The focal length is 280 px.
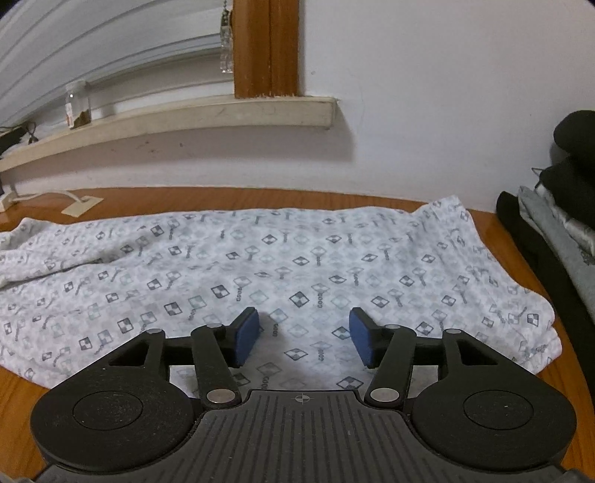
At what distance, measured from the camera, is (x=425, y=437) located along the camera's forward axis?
0.040 metres

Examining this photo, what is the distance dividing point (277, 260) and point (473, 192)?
26.8 cm

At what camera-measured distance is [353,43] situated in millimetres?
231

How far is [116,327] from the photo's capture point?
146 millimetres

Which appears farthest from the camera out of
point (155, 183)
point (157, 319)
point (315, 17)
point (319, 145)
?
point (155, 183)

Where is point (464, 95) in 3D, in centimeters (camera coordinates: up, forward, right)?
(16.5, 23.7, 18.5)

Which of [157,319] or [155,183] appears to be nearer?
[157,319]

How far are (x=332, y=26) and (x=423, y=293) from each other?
268 millimetres

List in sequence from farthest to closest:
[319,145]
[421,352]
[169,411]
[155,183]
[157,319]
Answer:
[155,183]
[319,145]
[157,319]
[421,352]
[169,411]

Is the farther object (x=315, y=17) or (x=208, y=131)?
(x=208, y=131)

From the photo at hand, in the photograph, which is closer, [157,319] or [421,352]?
[421,352]

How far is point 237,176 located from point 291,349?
253 mm

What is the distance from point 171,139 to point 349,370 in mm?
338

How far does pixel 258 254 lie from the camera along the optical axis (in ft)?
0.697

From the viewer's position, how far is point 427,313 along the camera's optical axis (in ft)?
0.528

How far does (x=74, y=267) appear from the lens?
0.641 ft

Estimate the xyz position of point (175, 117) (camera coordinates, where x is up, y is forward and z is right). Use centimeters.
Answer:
(13.9, 26.8, -13.7)

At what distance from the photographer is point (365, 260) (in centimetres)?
20.4

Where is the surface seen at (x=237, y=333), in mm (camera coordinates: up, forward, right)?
(-35, 100, -23)

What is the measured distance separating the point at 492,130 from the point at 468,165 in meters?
0.056

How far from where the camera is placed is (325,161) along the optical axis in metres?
0.314

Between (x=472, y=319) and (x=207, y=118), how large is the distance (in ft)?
0.993

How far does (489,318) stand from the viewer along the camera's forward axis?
0.504 ft
